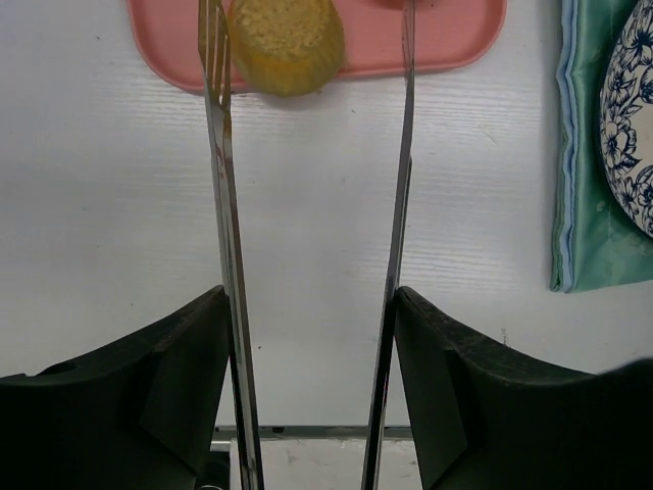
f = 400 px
<question>which is deeper the pink tray at 449,42 or the yellow bun at 287,42
Tell me briefly.</question>
<answer>The pink tray is the more distant one.</answer>
<question>In terms of distance to the camera, which is greater: pixel 86,46 or pixel 298,390? Tell me briefly.</question>
<answer>Pixel 298,390 lies farther out.</answer>
<question>Find the depth of pixel 77,107. (Unit: cm) Tell me briefly.</question>
<answer>Around 23.8 cm.</answer>
